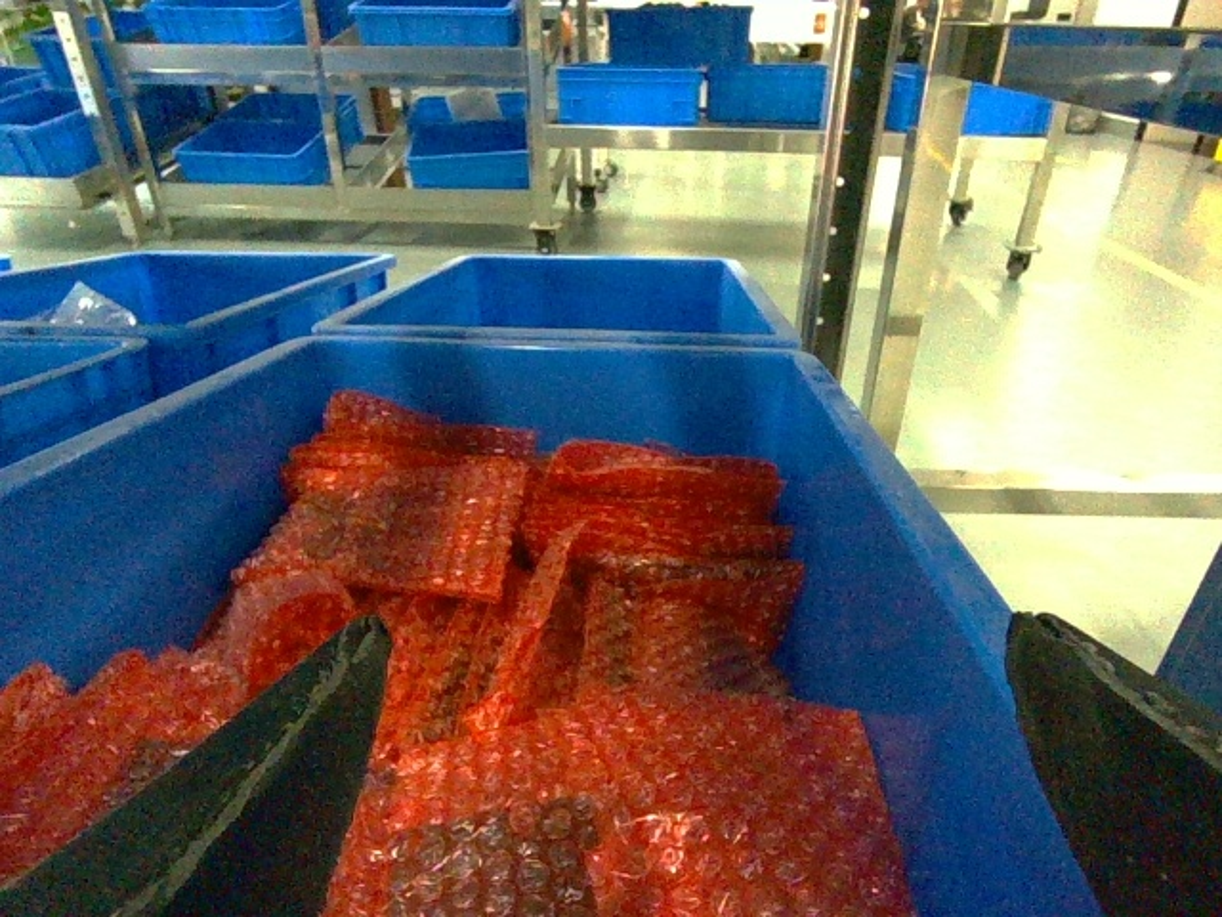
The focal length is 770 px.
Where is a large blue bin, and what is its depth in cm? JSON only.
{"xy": [506, 297], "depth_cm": 96.9}
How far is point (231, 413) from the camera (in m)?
0.41
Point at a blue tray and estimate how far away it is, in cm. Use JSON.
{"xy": [923, 629], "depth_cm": 23.1}
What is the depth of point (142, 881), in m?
0.06
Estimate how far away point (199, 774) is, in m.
0.07
